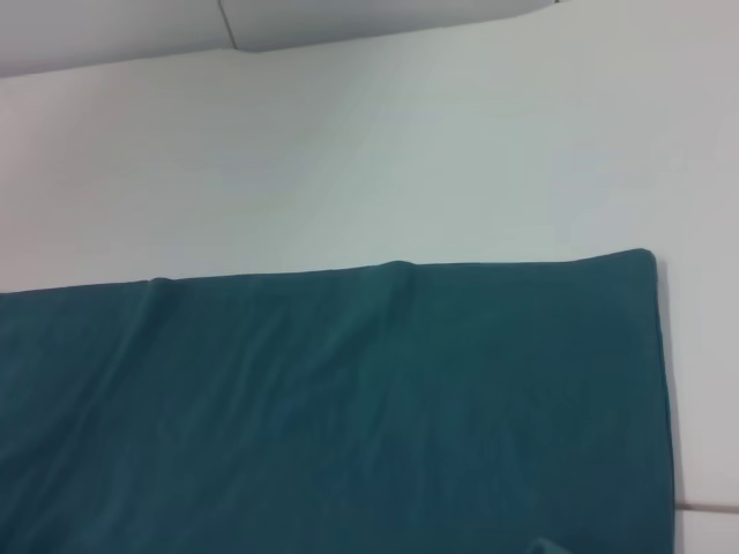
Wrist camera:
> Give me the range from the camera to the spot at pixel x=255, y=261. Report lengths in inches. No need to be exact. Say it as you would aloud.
Twenty-one inches
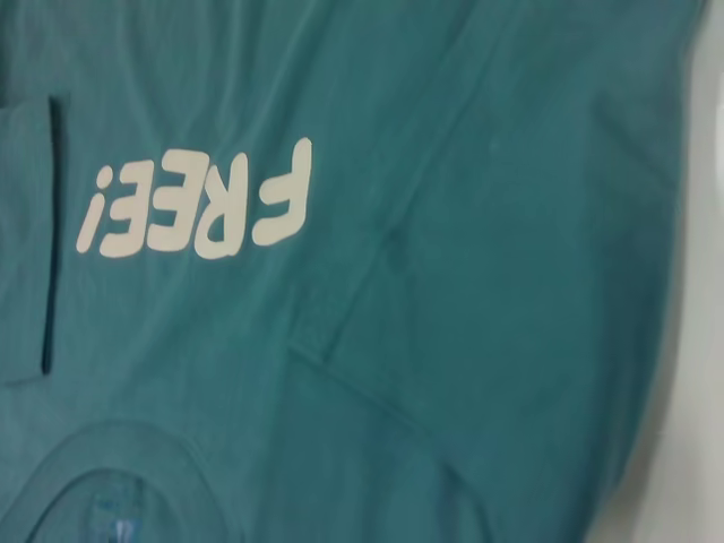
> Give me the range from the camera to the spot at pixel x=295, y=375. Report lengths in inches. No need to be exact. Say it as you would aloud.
Eleven inches
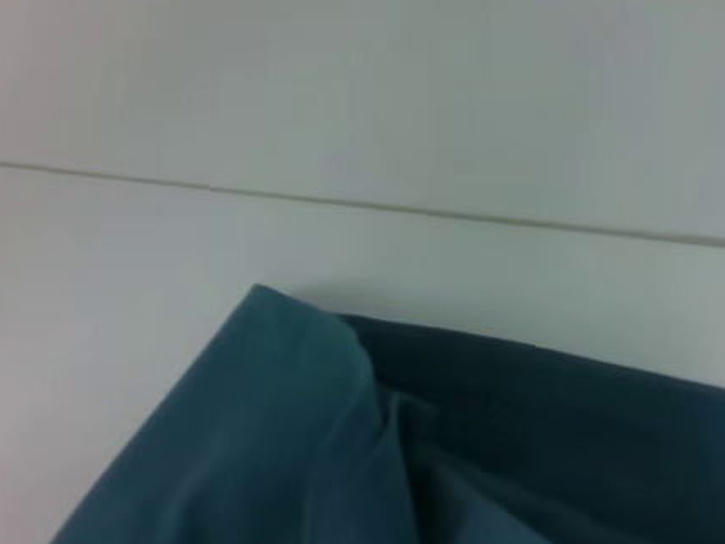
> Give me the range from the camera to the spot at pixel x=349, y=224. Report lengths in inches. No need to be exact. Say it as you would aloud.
Sixteen inches
